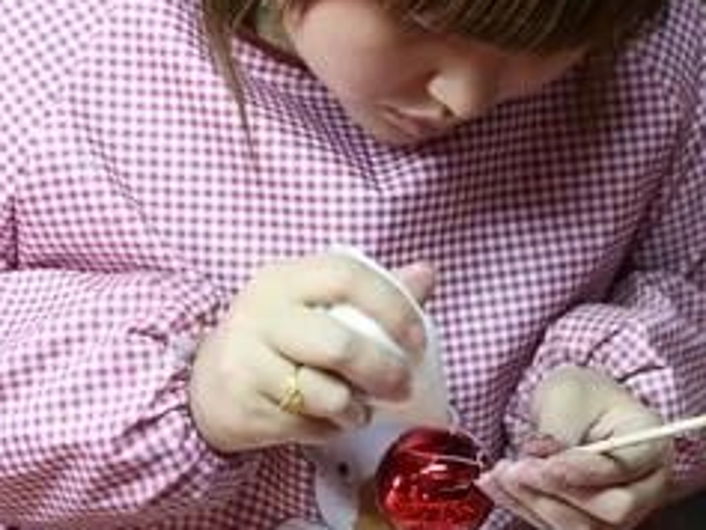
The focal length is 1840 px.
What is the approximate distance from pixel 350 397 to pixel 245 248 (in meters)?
0.23

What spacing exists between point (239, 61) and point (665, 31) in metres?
0.31

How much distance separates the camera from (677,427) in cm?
101

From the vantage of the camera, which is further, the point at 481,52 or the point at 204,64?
the point at 204,64

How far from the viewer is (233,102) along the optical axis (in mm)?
1200

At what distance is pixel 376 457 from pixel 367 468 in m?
0.02

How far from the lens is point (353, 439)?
1.19m

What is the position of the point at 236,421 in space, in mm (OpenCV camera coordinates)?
(-65, 88, 1039)

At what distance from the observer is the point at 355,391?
100 centimetres

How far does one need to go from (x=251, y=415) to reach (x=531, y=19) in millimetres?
269

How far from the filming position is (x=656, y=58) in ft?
4.21

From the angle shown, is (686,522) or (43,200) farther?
(686,522)

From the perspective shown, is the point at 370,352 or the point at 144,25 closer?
the point at 370,352

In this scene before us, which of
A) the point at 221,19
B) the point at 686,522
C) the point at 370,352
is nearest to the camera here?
the point at 370,352

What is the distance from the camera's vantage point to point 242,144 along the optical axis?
1201 millimetres

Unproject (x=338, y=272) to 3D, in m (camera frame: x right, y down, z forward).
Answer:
(-0.01, 0.00, 1.00)

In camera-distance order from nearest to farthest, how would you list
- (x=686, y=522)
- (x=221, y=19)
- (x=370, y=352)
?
1. (x=370, y=352)
2. (x=221, y=19)
3. (x=686, y=522)

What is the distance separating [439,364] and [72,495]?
25 cm

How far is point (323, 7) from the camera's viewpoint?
1.02 metres

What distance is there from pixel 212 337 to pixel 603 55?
34 centimetres

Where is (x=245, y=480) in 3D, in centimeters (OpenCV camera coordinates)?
(-7, 14, 121)

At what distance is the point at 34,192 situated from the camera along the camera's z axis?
3.90 ft

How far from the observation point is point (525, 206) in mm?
1256
